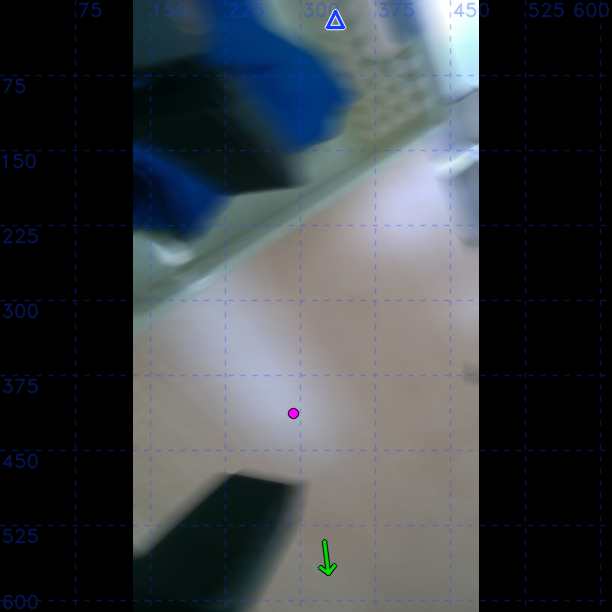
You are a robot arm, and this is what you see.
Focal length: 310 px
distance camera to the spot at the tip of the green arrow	0.275 metres
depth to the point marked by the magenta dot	0.258 metres
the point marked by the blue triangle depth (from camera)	0.250 metres
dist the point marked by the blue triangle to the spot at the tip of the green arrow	0.469 metres
